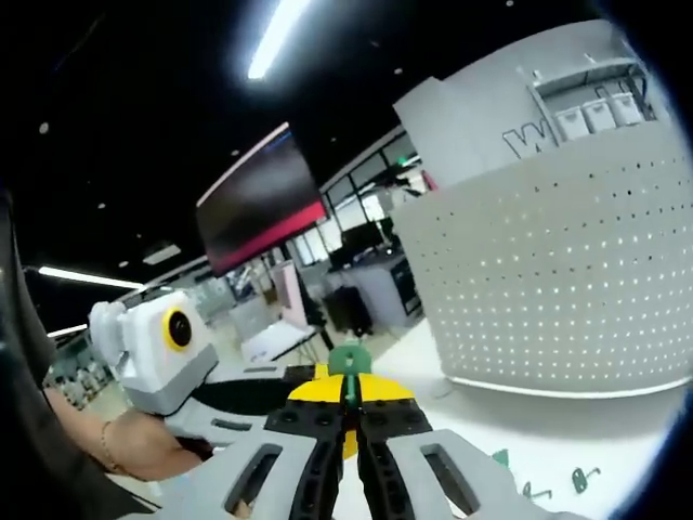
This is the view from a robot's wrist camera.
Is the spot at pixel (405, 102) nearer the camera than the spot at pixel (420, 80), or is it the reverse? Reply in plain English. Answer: Between the spot at pixel (405, 102) and the spot at pixel (420, 80), the lens is nearest to the spot at pixel (420, 80).
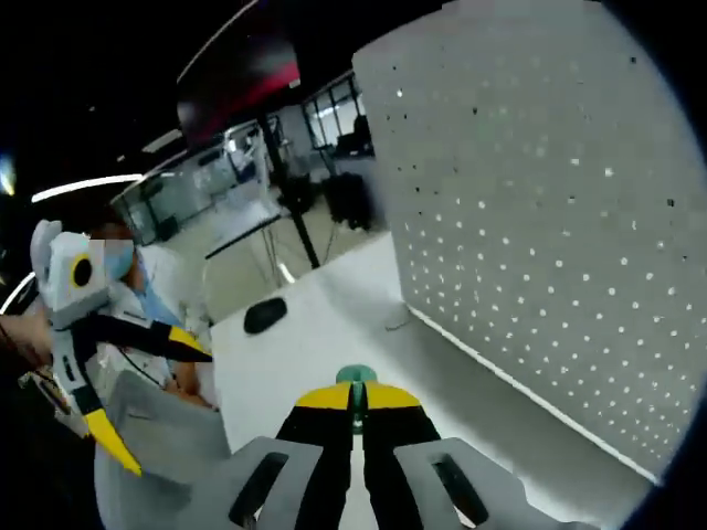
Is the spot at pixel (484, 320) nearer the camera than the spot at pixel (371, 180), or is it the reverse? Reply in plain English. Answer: Between the spot at pixel (484, 320) and the spot at pixel (371, 180), the lens is nearest to the spot at pixel (484, 320).
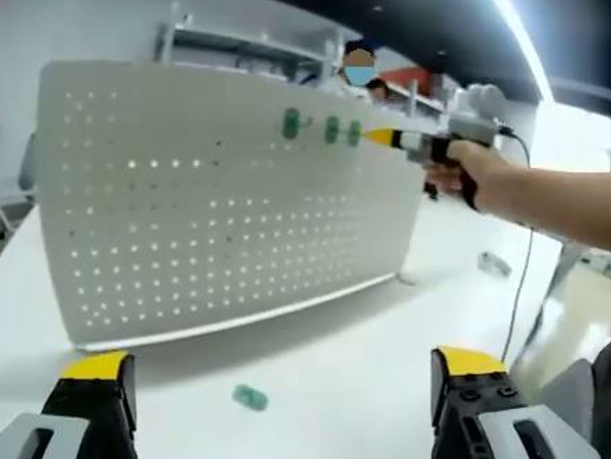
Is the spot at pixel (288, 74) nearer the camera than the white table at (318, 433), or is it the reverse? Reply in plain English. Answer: Between the spot at pixel (288, 74) and the white table at (318, 433), the lens is nearest to the white table at (318, 433).
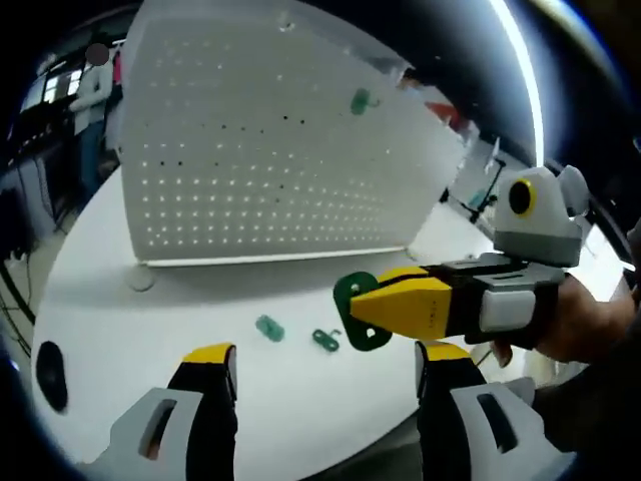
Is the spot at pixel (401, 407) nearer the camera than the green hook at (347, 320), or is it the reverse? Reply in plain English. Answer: Between the spot at pixel (401, 407) and the green hook at (347, 320), the lens is nearest to the green hook at (347, 320).
